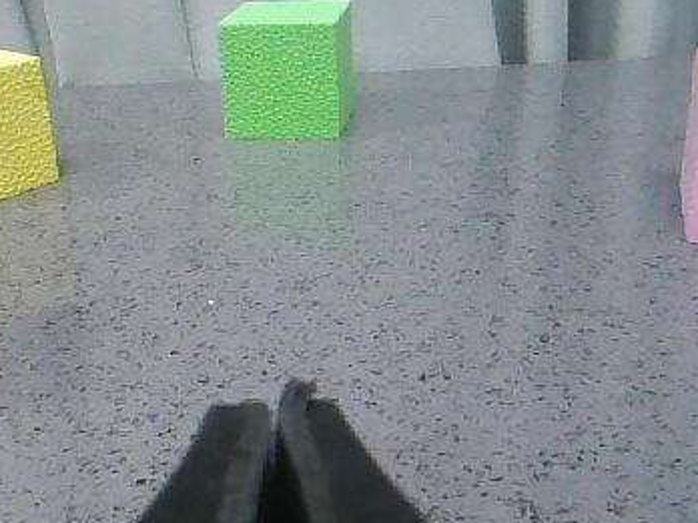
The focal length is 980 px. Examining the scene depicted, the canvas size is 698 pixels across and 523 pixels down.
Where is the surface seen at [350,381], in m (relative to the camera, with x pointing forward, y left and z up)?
(0.293, 0.000, -0.036)

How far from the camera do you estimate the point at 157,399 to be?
28.6cm

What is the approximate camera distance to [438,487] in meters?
0.248

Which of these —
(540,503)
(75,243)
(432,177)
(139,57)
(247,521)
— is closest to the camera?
(247,521)

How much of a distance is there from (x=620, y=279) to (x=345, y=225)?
11.0cm

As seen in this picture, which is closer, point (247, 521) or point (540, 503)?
point (247, 521)

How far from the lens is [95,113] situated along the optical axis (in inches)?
22.19

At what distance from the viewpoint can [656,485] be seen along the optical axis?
249mm

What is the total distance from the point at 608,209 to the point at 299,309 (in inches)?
5.78

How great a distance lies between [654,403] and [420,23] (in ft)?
1.282

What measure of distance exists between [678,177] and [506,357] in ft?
0.585

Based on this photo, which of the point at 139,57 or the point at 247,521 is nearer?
the point at 247,521

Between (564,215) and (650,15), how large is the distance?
289mm

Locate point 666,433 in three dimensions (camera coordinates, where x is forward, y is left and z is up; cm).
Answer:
(26.8, -8.3, -4.5)

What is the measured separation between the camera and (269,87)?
0.496 m

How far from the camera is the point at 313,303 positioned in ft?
1.116

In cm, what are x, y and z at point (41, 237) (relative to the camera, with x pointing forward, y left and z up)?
(40.0, 12.8, 1.0)

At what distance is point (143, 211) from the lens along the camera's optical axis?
422mm

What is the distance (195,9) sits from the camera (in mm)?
620

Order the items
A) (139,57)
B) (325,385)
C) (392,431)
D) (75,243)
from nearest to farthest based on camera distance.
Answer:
(392,431), (325,385), (75,243), (139,57)

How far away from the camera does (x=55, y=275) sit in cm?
36.6

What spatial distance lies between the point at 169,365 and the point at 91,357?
0.027 m

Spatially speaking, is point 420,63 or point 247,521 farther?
point 420,63
